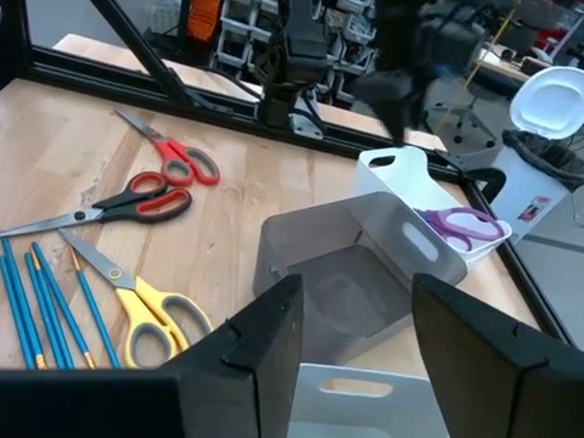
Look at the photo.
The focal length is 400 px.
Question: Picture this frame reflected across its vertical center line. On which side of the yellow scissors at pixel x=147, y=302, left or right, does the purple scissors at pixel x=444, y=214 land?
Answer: Left

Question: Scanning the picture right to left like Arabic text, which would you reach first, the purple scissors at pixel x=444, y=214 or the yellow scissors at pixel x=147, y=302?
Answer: The purple scissors

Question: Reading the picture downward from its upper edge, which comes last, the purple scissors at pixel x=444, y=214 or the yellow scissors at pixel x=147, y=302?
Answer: The yellow scissors

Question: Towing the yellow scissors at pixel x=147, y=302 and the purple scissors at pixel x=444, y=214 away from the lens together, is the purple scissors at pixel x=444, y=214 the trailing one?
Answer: No

